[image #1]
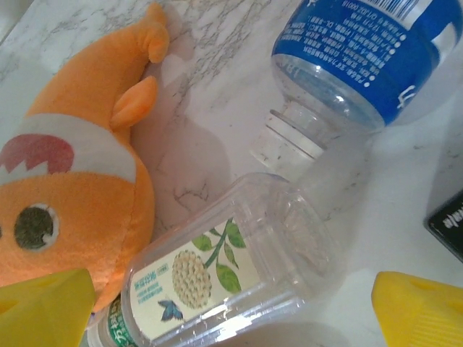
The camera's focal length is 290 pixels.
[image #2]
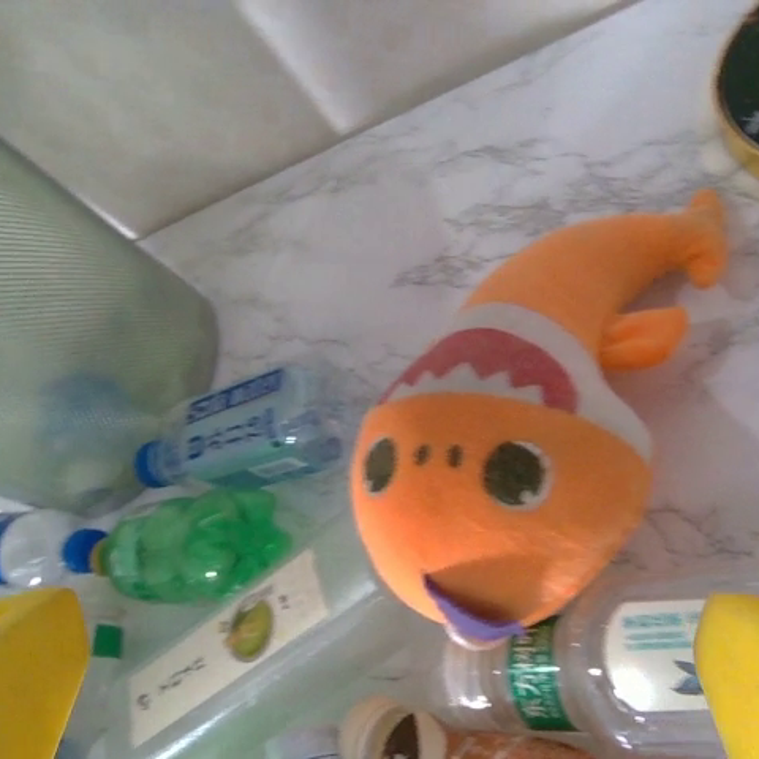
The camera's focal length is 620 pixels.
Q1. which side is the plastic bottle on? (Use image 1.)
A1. Right

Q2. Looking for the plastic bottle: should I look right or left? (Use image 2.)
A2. Left

